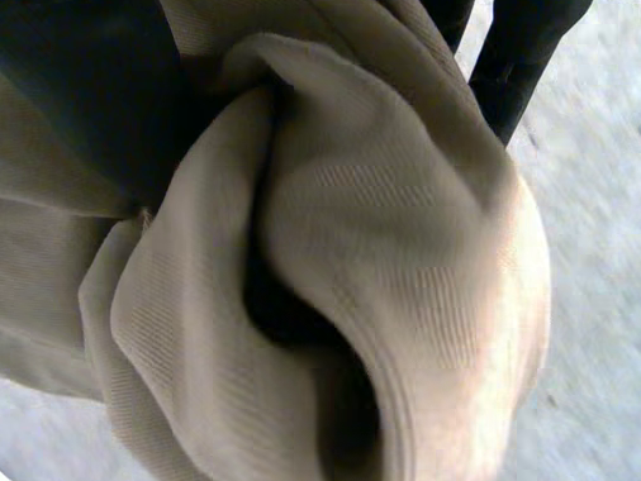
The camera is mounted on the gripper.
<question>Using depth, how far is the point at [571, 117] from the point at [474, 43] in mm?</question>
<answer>131</answer>
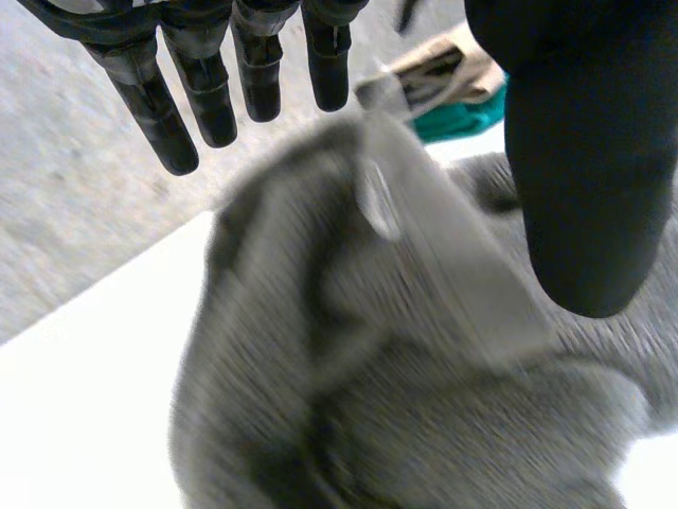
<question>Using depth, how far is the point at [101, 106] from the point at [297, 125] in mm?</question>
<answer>367</answer>
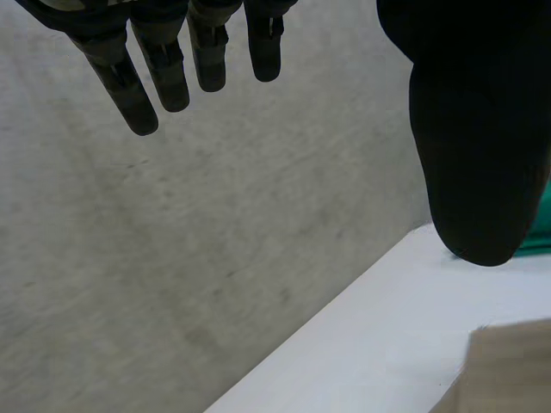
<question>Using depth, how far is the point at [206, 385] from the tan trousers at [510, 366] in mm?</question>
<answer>453</answer>
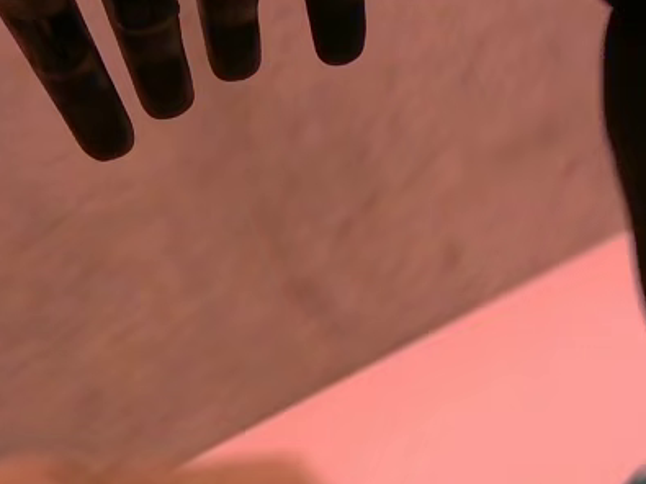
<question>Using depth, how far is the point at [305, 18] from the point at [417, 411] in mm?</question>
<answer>416</answer>
